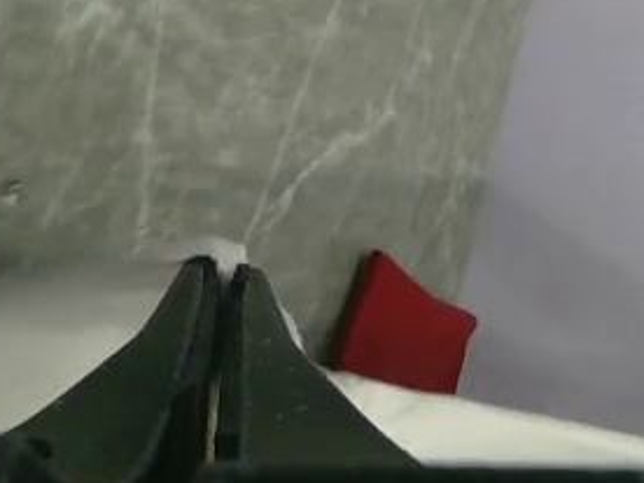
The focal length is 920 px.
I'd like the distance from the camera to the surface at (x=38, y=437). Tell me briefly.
It's about 78 mm away.
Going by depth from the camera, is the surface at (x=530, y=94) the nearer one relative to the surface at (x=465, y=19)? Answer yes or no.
No
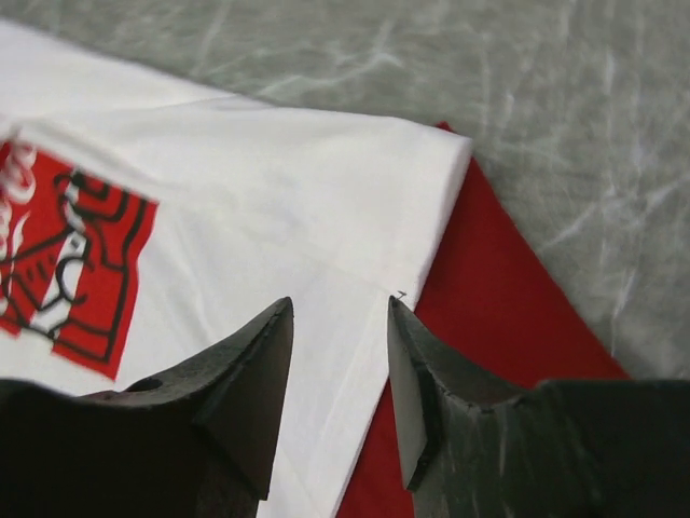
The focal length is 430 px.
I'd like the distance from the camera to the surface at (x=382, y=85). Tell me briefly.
It's about 286 mm away.
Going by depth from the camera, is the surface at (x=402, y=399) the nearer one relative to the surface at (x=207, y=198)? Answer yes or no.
Yes
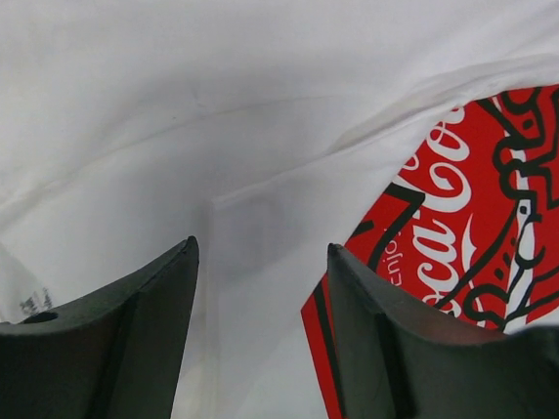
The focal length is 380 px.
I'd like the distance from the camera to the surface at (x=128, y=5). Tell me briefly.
It's about 160 mm away.
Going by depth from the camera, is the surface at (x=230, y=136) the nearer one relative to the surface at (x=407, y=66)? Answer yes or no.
Yes
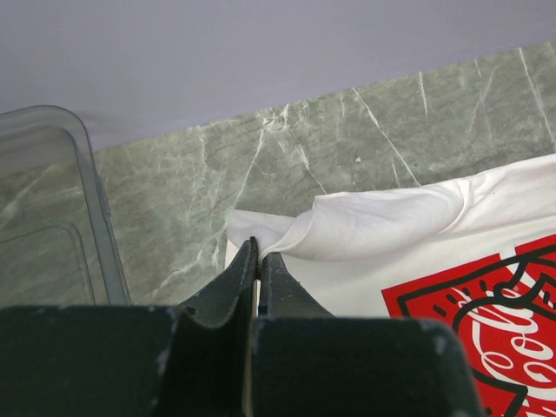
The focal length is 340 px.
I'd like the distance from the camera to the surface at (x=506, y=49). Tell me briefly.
It's about 444 mm away.
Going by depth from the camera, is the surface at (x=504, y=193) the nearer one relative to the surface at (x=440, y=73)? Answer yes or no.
Yes
